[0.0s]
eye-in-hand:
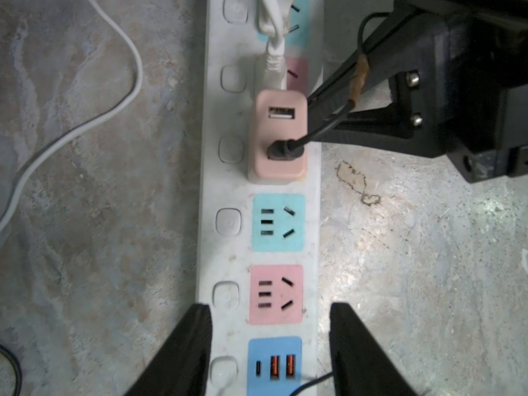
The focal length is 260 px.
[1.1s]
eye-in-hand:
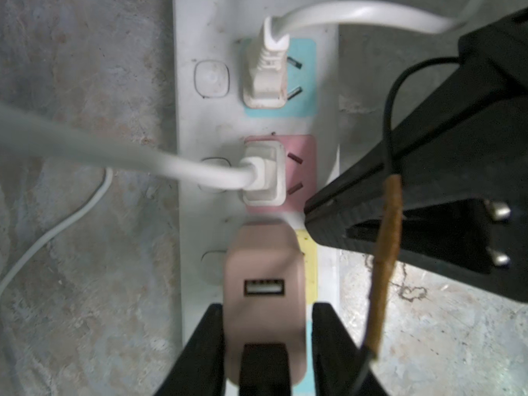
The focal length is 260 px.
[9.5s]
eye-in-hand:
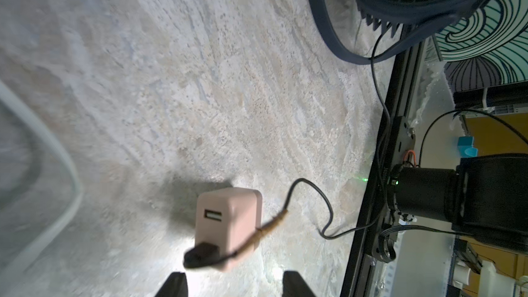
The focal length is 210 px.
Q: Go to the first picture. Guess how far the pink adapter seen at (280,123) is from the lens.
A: 119 mm.
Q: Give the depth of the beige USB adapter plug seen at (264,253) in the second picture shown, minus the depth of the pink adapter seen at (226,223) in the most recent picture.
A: -40 mm.
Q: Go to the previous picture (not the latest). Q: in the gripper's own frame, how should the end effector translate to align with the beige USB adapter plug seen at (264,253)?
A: Left by 2 mm, then up by 30 mm.
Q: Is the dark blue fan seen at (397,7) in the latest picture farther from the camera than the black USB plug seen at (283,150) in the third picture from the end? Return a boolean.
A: True
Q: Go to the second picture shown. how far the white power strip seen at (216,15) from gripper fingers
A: 122 mm.
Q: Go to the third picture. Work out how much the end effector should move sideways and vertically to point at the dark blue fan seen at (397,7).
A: Right by 134 mm, then up by 118 mm.
